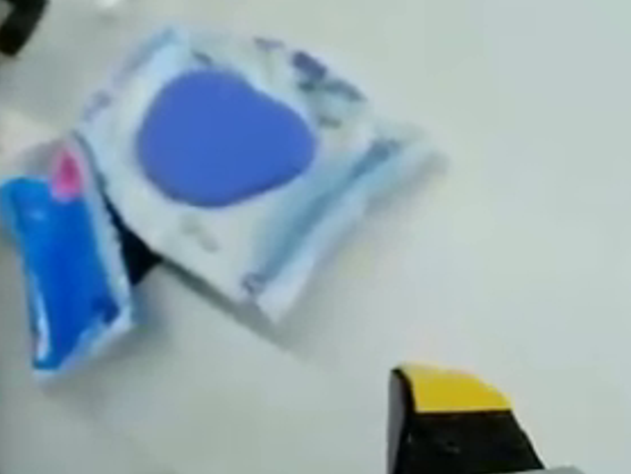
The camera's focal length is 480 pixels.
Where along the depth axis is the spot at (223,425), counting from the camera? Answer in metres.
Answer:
Depth: 0.203 metres.
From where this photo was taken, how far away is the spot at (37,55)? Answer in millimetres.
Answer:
Its depth is about 457 millimetres.
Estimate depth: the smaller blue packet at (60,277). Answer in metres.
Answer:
That's 0.232 metres.
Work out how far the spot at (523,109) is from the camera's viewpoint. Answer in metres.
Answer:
Roughly 0.193 metres.
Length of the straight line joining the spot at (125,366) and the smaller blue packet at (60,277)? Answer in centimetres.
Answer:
Best guess: 6.0 centimetres.
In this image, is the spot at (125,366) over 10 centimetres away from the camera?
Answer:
Yes.
